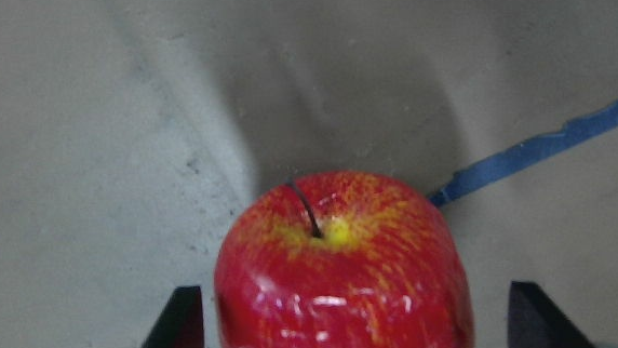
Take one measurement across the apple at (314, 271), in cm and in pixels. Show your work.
Actual span ≈ 7.1 cm
Opposite edges: (215, 271), (464, 271)
Span in the image = 464 − 215 = 249 px
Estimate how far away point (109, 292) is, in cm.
20.1
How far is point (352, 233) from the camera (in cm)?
13.9
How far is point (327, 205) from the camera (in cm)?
15.0
